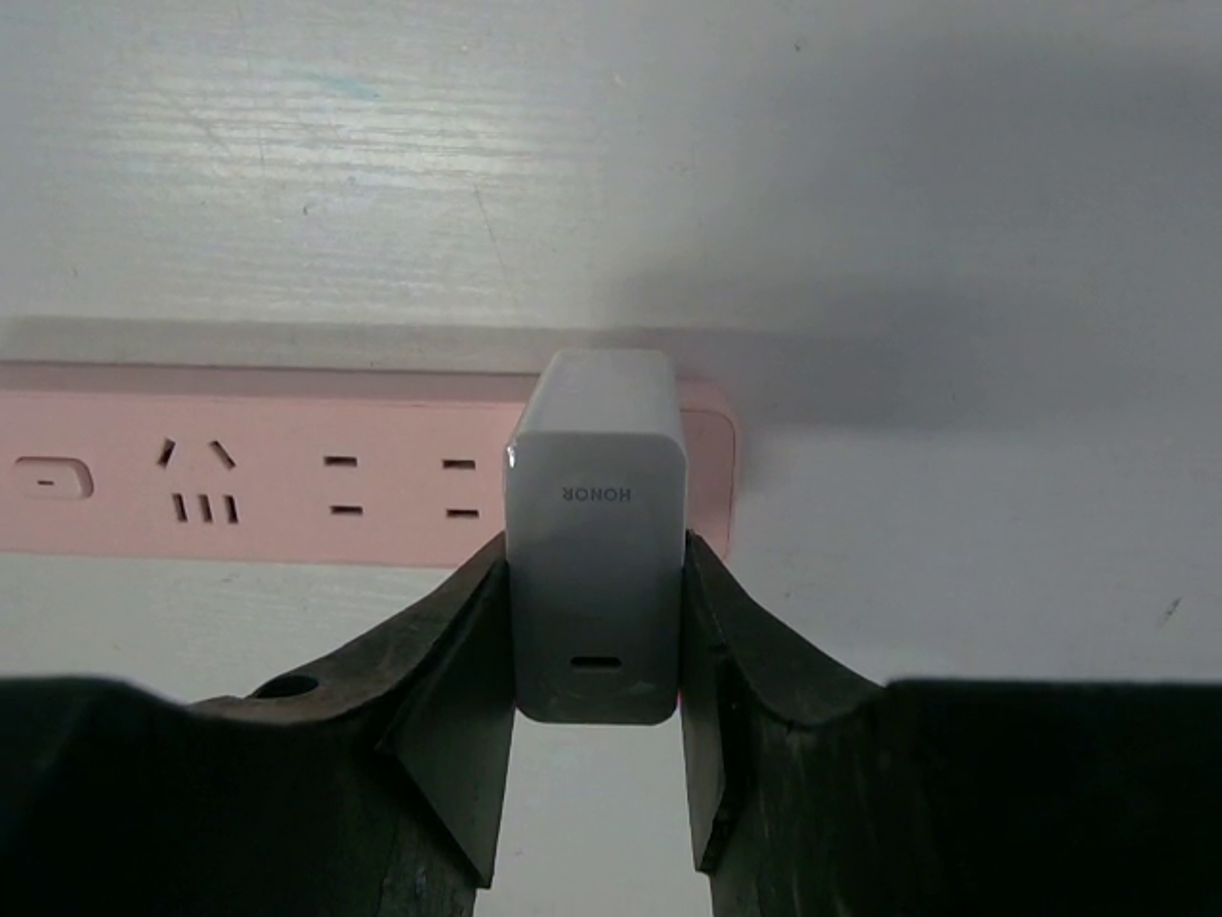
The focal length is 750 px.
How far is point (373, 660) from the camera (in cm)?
8.4
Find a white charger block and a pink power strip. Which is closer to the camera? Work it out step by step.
White charger block: pixel (596, 478), depth ≈ 11.6 cm
Pink power strip: pixel (249, 488), depth ≈ 17.6 cm
Comparison: 11.6 < 17.6
Answer: white charger block
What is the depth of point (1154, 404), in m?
0.189
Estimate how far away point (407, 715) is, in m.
0.072
